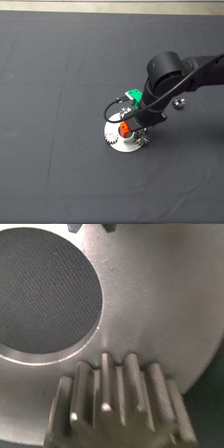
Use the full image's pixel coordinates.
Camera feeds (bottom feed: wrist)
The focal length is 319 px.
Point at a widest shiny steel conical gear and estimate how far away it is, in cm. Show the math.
Pixel: (121, 436)
Endpoints: (48, 422), (198, 441)
Span in the image = √((198 − 48)² + (441 − 422)²) = 151 px
Physical span ≈ 4.7 cm
Depth = focal length × physical span / span in the image = 319 × 4.7 / 151 = 9.9 cm
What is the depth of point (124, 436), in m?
0.095
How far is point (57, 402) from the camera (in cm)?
11.2
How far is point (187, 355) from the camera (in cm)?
11.7
